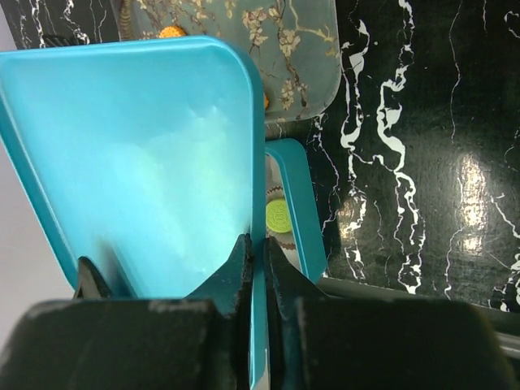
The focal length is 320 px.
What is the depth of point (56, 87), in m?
0.176
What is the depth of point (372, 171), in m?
0.335
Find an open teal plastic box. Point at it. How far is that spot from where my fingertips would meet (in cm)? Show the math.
Where the fingertips would meet: at (259, 240), depth ≈ 14.9 cm
Open teal plastic box: at (305, 207), depth ≈ 36.1 cm
Ahead = object depth - fingertip depth = 36.1 - 14.9 = 21.2 cm
Right of the fingertips ≈ 4.9 cm
Down from the fingertips ≈ -0.9 cm
Total distance = √(ahead² + right² + down²) = √(21.2² + 4.9² + (-0.9)²) = 21.8 cm
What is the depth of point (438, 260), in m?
0.331
